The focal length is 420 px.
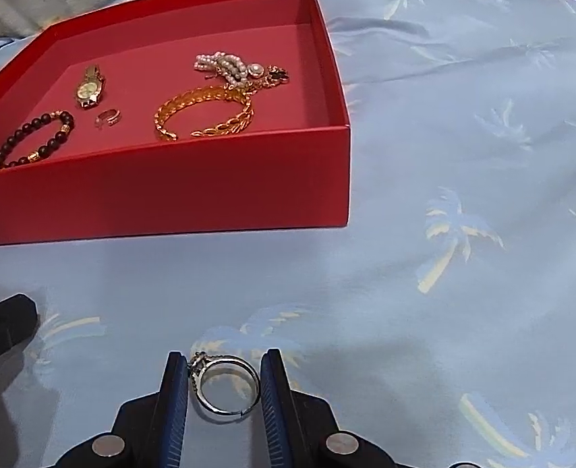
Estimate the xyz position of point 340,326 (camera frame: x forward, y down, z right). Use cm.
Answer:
(14.4, 3.2, 1.9)

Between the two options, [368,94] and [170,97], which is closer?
[368,94]

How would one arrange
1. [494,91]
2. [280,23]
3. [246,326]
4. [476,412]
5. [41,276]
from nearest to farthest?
[476,412]
[246,326]
[41,276]
[494,91]
[280,23]

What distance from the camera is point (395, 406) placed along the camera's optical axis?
122 mm

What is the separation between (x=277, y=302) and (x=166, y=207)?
0.198 ft

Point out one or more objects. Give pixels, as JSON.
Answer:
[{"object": "shiny silver metal ring", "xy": [223, 382]}]

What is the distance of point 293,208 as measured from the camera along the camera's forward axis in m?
0.17

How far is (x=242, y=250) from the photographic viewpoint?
0.562 ft

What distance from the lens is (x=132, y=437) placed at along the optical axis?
0.254 feet

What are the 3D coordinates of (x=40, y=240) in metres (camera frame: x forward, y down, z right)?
(0.183, 0.002, -0.123)

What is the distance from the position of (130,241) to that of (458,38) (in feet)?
0.93

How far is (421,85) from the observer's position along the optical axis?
0.808 ft

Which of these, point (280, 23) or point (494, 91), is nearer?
point (494, 91)

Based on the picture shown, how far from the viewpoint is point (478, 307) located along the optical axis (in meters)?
0.14

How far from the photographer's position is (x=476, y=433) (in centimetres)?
11.2

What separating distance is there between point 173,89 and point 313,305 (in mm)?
199

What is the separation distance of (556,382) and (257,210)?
0.439 ft

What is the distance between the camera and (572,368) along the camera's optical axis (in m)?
0.12
